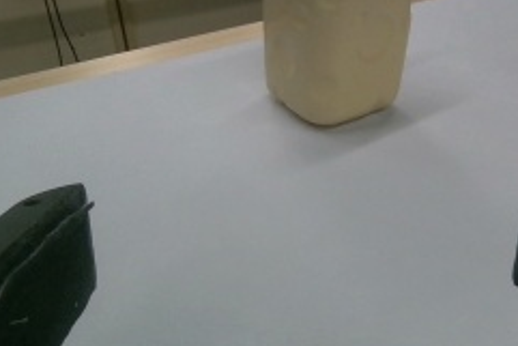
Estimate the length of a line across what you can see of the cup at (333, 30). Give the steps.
True size ≈ 9.6 cm
Opposite edges: (265, 30), (409, 30)
Apparent size = 409 - 265 = 144 px
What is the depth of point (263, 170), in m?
0.289
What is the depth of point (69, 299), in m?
0.080
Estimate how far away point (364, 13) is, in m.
0.280
